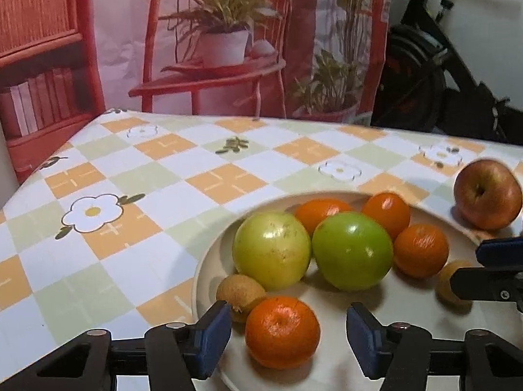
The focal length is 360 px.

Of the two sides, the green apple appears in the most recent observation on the right.
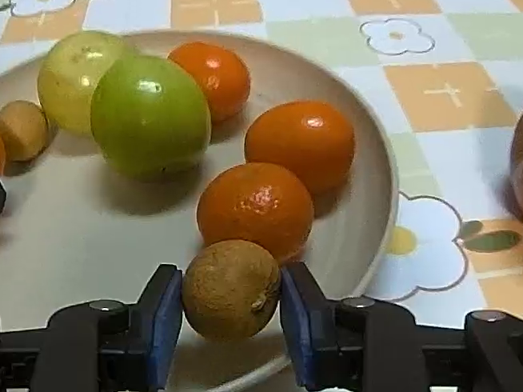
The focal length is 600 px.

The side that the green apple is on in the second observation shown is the left.
